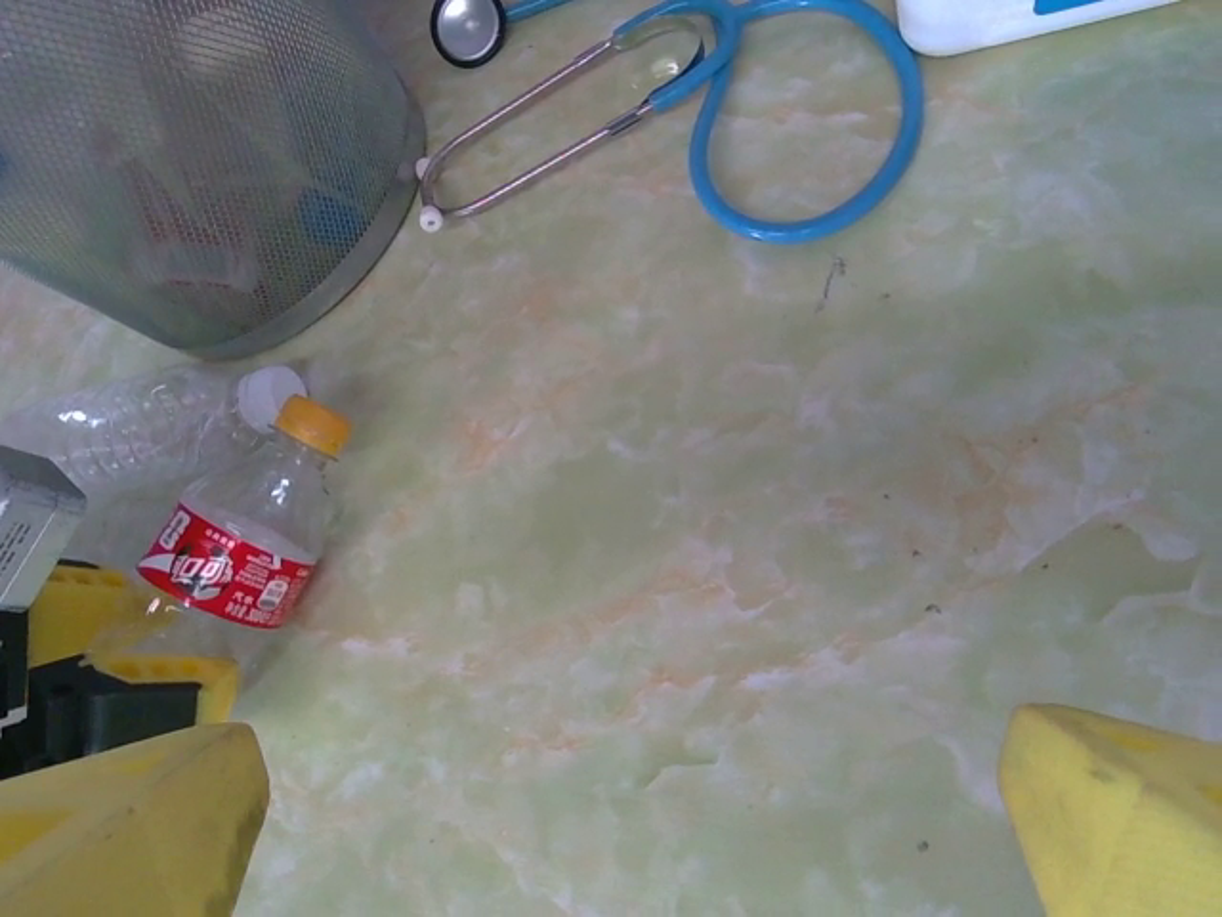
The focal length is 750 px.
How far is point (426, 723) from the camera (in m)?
0.296
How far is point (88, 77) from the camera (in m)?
0.296
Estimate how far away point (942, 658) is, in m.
0.239
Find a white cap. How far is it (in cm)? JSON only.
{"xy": [270, 386], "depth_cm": 36.7}
